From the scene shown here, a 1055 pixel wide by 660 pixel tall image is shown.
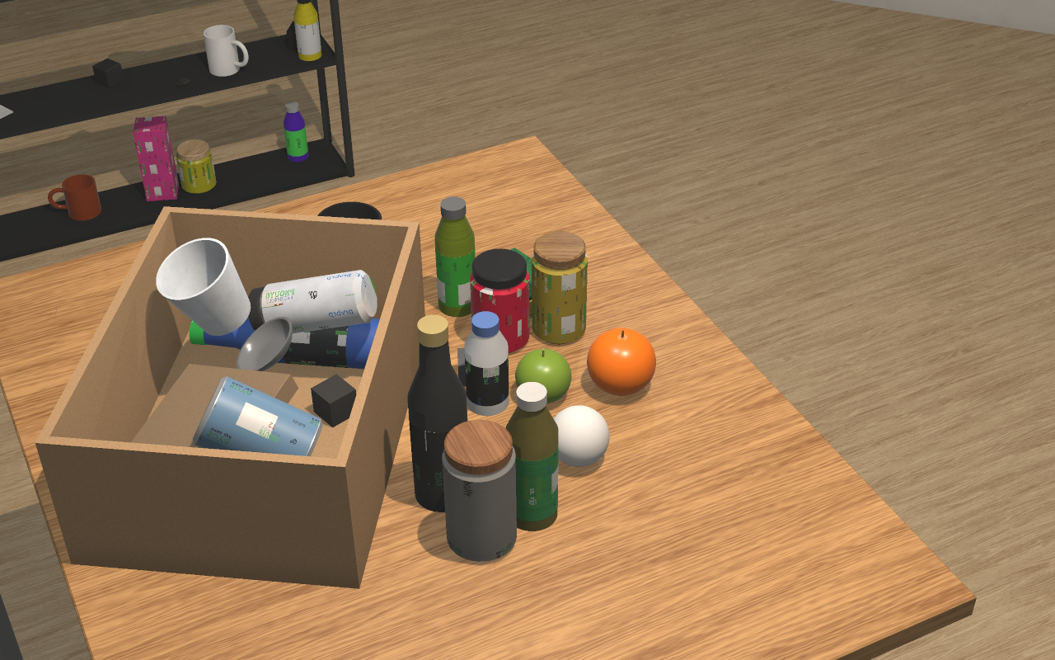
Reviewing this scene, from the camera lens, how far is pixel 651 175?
340.2 cm

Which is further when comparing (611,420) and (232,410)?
(611,420)

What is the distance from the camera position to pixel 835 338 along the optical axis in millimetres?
2935

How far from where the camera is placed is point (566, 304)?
5.667 ft

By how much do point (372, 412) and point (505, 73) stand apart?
2.411 meters

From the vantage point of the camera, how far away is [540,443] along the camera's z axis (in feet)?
4.789

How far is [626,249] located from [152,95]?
5.087 feet

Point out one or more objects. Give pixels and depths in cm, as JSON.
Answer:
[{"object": "jar", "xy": [559, 287], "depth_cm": 171.1}]

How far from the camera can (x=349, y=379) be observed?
5.645ft

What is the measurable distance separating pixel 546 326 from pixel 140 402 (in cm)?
47.5

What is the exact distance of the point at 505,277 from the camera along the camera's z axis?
1.688m

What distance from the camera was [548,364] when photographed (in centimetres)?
165.5

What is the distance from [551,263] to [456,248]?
0.418ft

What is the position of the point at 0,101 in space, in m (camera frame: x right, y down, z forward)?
(-1.108, -0.481, 3.091)

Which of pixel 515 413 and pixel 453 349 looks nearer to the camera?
pixel 515 413

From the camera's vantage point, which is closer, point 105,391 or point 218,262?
point 105,391

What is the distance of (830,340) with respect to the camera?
2.931 meters

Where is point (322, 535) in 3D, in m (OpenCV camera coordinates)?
(-0.199, 0.199, 1.431)
